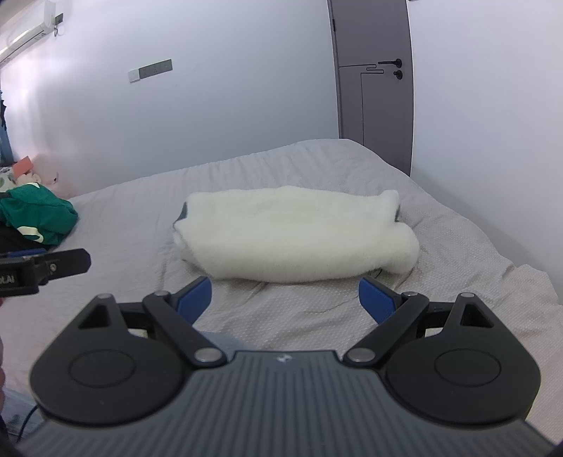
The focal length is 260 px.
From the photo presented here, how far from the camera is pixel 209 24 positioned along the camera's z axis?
134.5 cm

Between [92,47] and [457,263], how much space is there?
2158mm

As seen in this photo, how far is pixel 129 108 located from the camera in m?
1.444

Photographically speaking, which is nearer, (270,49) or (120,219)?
(120,219)

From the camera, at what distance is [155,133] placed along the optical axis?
5.250 feet

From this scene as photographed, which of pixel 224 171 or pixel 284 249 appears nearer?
pixel 284 249

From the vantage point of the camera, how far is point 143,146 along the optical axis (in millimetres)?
1612

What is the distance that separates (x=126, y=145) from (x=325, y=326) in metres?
1.842

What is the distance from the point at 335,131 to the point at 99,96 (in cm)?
187.7

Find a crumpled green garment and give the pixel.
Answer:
(35,214)

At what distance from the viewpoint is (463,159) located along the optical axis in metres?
0.988

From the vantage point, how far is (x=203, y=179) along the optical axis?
2.727 feet

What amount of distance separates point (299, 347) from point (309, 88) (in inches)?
79.01

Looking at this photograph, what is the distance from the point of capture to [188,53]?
1.410 m

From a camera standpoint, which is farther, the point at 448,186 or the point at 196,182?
the point at 448,186

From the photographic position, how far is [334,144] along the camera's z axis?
40.68 inches

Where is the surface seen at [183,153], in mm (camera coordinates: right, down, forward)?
(-750, -482, 1749)

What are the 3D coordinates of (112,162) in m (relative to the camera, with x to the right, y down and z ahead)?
(-1.261, -0.421, 1.568)
